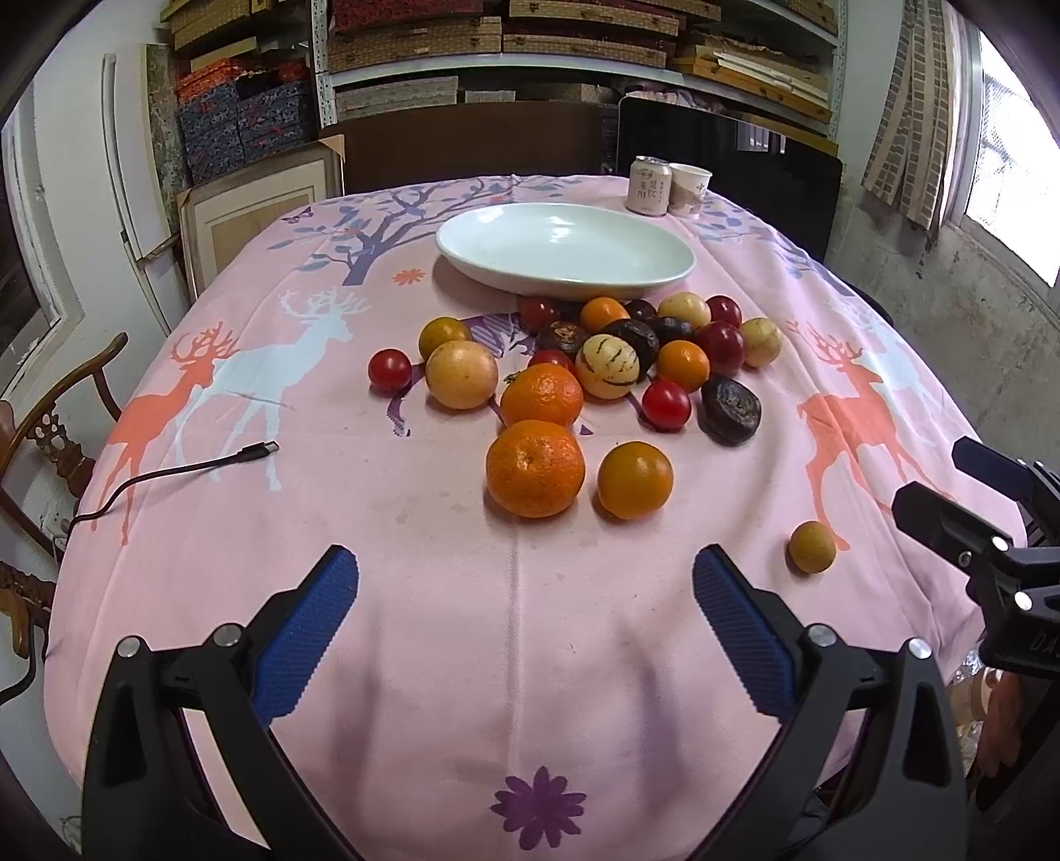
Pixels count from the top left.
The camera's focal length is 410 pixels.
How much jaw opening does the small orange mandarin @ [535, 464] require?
The breadth of the small orange mandarin @ [535, 464] is about 0.045m.
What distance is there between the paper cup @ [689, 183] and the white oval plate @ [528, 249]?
distance from the paper cup @ [689, 183] to the white oval plate @ [528, 249] is roughly 0.330m
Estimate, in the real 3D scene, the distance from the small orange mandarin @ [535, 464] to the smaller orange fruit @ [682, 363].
The estimated distance from the smaller orange fruit @ [682, 363] to the small orange mandarin @ [535, 464] is 0.137m.
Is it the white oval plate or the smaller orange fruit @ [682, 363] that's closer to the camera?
Of the white oval plate and the smaller orange fruit @ [682, 363], the lower depth value goes to the smaller orange fruit.
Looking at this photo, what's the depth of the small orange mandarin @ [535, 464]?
The distance from the camera to the small orange mandarin @ [535, 464] is 0.180m.
